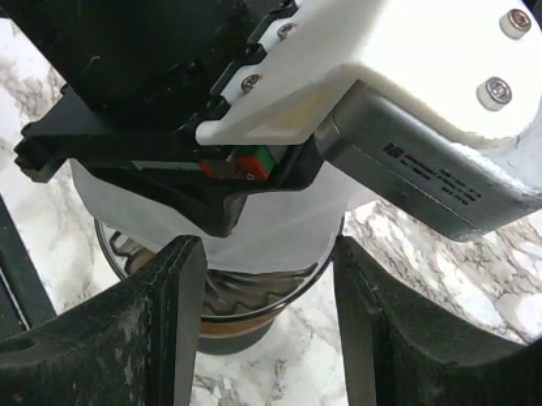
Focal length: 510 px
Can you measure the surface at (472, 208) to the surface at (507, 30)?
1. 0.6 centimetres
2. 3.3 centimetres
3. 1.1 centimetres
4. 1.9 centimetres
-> 2. 3.3 centimetres
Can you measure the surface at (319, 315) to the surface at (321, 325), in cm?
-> 0.8 centimetres.
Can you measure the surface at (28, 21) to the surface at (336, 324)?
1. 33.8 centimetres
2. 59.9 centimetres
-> 1. 33.8 centimetres
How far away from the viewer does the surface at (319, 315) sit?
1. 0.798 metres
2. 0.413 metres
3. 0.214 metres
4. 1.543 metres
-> 2. 0.413 metres
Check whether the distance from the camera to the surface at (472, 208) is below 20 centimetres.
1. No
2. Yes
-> 2. Yes
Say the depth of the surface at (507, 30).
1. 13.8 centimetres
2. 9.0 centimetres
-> 2. 9.0 centimetres
